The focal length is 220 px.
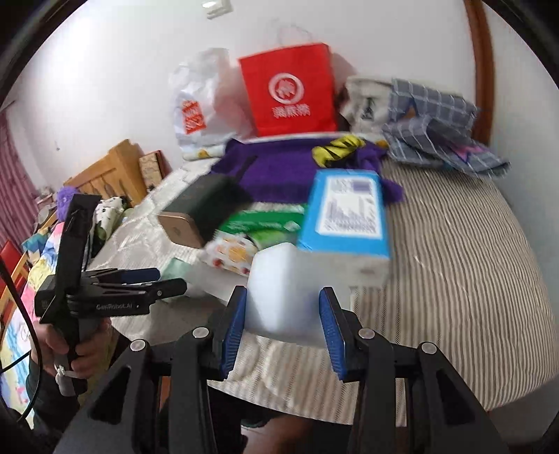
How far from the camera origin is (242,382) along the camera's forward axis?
0.564 ft

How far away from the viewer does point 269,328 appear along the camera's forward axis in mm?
99

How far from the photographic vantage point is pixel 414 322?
18.0 centimetres

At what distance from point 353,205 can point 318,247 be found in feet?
0.237

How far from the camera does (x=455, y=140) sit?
29.2 centimetres

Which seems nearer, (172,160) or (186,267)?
(186,267)

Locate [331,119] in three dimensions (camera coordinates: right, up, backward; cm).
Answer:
(12.5, 30.8, -49.3)

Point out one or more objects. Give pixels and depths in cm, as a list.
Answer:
- striped bedspread [454, 251]: 22.3 cm
- white tissue sheet [283, 300]: 10.3 cm

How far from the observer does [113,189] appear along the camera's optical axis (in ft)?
3.296

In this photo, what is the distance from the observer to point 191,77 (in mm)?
441

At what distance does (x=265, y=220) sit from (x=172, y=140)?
2.566ft

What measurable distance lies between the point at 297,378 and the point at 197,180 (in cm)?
33.9

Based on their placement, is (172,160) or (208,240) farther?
(172,160)

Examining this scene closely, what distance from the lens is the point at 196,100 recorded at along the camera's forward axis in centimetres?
47.7

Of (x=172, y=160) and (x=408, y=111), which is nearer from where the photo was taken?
(x=408, y=111)

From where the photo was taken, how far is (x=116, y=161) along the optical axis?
78.0cm

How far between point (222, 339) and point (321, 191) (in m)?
0.224

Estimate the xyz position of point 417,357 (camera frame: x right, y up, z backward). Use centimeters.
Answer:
(5.0, -4.5, -6.0)
